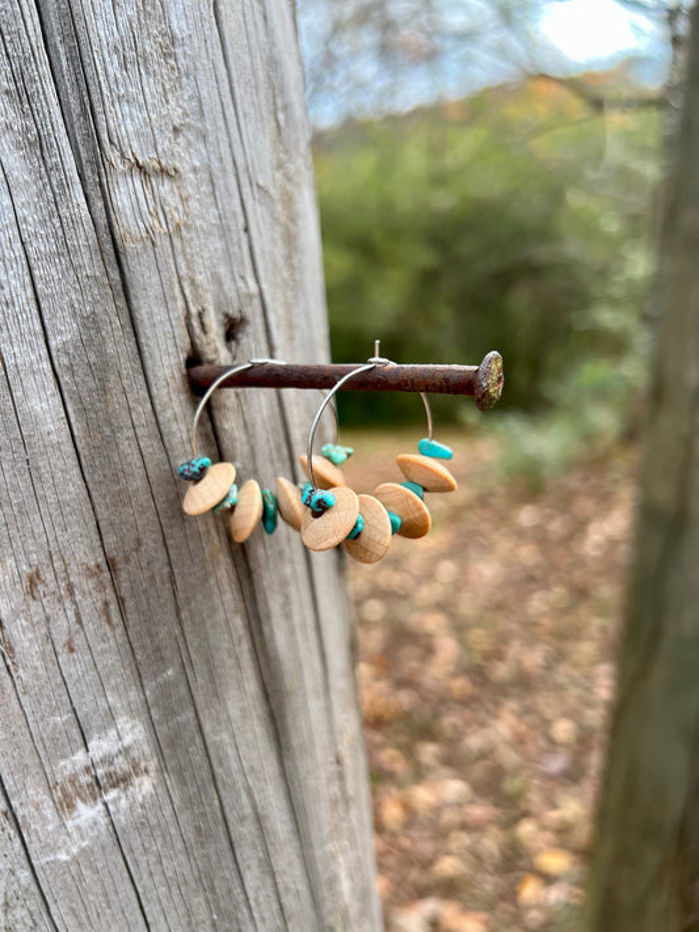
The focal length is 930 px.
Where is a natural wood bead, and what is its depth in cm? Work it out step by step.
Position in the image: (371, 532)
Opposite edges: (366, 563), (375, 498)
Size in the image = √((375 - 366)² + (563 - 498)²) = 66 px
Real size ≈ 1.1 cm
Distance from the camera = focal length · real size / size in the image = 930 · 1.1 / 66 = 15.5 cm
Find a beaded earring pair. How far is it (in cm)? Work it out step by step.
Position in the image: (321, 489)
Opposite edges: (177, 471), (453, 489)
Size in the image = √((453 - 177)² + (489 - 471)²) = 277 px
Real size ≈ 5.0 cm
Distance from the camera = focal length · real size / size in the image = 930 · 5.0 / 277 = 16.8 cm
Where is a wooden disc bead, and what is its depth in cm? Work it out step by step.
Position in the image: (331, 521)
Opposite edges: (307, 547), (356, 494)
Size in the image = √((356 - 307)² + (547 - 494)²) = 72 px
Real size ≈ 1.2 cm
Distance from the camera = focal length · real size / size in the image = 930 · 1.2 / 72 = 15.5 cm
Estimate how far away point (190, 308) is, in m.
0.173
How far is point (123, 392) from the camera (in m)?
0.165
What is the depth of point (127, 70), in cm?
15.8
